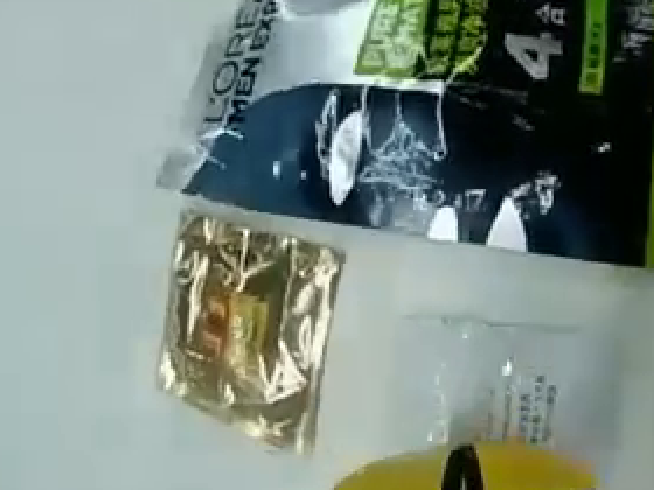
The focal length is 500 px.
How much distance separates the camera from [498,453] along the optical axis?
9.7 cm

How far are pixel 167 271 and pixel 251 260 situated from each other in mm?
35

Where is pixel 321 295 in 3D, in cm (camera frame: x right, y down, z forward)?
(-0.2, 1.4, 13.7)

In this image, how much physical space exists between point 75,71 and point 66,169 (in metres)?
0.046

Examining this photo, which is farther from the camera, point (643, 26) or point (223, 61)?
point (223, 61)

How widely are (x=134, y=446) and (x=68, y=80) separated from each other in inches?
6.17

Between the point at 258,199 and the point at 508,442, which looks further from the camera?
the point at 258,199

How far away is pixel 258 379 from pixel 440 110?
0.305 feet

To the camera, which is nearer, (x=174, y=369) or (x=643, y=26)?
(x=643, y=26)

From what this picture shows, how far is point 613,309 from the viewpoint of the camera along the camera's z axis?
0.342 ft

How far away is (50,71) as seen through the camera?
0.208m

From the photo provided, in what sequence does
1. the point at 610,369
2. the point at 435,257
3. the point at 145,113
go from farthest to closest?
the point at 145,113, the point at 435,257, the point at 610,369

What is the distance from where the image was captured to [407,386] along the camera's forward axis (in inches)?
4.90

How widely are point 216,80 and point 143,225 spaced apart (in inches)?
2.18

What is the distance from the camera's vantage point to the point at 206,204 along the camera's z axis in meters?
0.156

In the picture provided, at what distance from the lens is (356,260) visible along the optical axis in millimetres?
134

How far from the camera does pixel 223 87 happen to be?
0.155 meters

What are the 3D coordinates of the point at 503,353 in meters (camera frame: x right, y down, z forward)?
(0.043, 0.027, 0.115)

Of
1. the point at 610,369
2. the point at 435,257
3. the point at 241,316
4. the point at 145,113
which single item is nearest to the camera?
the point at 610,369

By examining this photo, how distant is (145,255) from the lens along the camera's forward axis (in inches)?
6.55

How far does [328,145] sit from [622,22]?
0.089 meters

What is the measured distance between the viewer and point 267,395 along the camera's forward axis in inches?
5.63

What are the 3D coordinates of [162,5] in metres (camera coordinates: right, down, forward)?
(-0.072, -0.093, 0.177)
